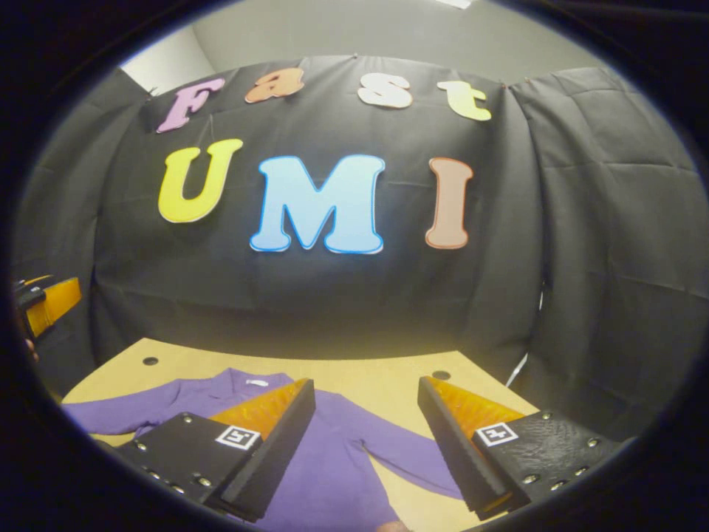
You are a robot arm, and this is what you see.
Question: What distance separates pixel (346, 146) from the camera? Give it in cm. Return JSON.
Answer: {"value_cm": 57.7}

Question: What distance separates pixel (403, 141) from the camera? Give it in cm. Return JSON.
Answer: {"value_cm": 58.6}

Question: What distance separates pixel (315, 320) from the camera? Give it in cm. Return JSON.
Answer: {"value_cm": 61.6}

